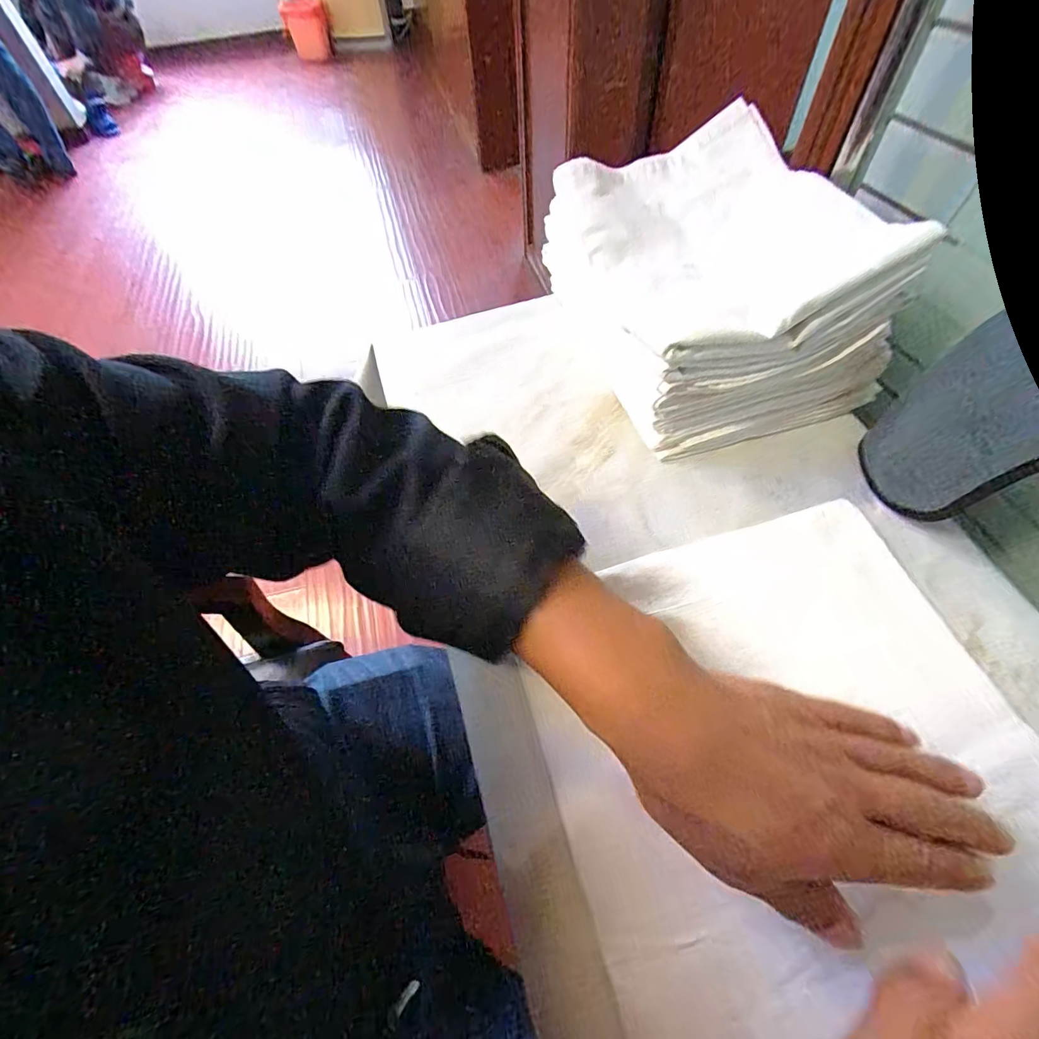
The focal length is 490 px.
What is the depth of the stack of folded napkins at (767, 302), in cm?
41.7
